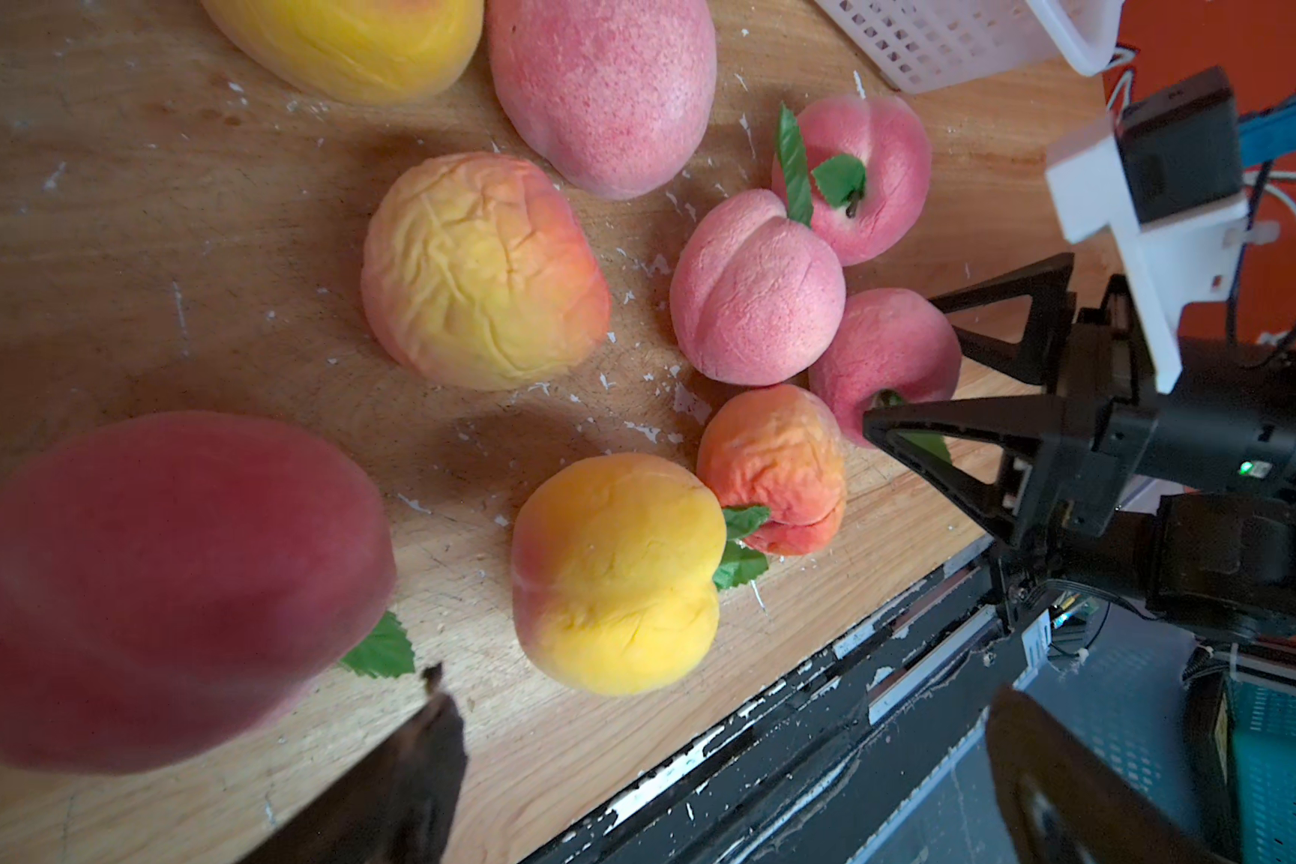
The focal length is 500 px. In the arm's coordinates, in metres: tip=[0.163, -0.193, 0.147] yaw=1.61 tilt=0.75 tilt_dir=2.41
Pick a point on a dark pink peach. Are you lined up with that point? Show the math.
Dark pink peach: pixel (174, 583)
Where the gripper would land if it went straight down: (590, 627)
Offset right in the image: about -0.087 m
Offset up in the image: about 0.024 m
Image right, in the arm's axes = (cos(yaw), sin(yaw)) = (cos(1.61), sin(1.61)) = (-0.039, 0.999)
Image up, in the arm's axes = (-sin(yaw), cos(yaw)) = (-0.999, -0.039)
Move = offset right * image right + offset up * image up = -0.087 * (-0.039, 0.999) + 0.024 * (-0.999, -0.039) = (-0.021, -0.088) m
Goal = tip + move = (0.163, -0.193) + (-0.021, -0.088) = (0.142, -0.281) m
Distance to move = sqrt((-0.021)^2 + (-0.088)^2) = 0.090 m
Lined up (within 0.02 m)? 0.090 >= 0.02, so no
